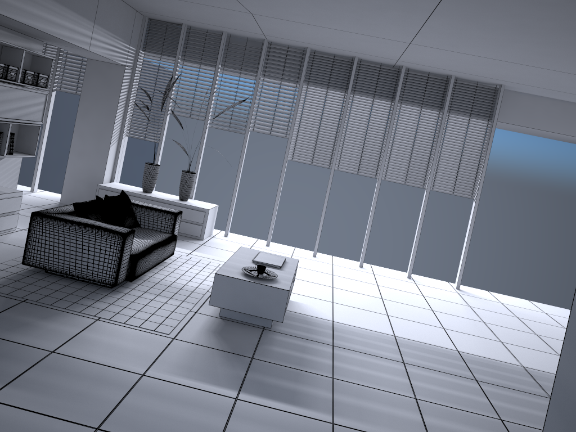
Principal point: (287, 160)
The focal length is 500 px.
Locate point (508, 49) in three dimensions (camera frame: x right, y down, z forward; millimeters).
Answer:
(2352, -1189, 5281)

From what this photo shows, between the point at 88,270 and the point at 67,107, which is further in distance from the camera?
the point at 67,107

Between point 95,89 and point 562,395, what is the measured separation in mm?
7374

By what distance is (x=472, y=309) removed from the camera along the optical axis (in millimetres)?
6343

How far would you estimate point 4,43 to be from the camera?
17.2 feet

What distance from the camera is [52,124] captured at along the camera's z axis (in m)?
14.2

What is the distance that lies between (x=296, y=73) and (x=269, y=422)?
217 inches

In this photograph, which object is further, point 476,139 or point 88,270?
point 476,139

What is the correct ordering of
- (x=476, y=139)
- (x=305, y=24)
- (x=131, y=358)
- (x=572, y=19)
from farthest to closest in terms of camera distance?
(x=476, y=139), (x=305, y=24), (x=572, y=19), (x=131, y=358)

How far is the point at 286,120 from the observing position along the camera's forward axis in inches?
299

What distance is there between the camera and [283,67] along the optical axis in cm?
757

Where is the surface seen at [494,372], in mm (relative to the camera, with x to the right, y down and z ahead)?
(1806, 1855, 4342)

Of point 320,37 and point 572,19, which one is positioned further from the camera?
point 320,37

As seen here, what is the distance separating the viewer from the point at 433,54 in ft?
20.4

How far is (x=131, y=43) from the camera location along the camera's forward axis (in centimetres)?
743

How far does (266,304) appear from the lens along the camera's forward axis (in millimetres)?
4181

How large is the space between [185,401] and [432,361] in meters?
2.35

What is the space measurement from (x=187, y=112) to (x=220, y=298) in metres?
4.11

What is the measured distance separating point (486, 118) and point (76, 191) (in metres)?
6.23

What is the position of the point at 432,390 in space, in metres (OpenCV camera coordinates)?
(1.09, 1.73, 3.74)

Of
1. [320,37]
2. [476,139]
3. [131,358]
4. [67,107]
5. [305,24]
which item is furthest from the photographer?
[67,107]

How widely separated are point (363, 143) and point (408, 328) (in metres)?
3.12

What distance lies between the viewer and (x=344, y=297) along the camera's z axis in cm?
568
